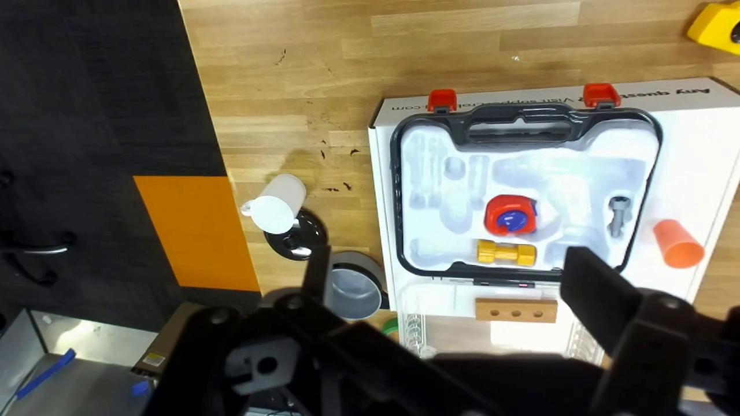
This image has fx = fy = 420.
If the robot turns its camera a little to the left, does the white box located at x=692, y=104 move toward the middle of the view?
no

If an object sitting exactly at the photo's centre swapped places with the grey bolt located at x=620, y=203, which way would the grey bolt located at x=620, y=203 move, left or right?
left

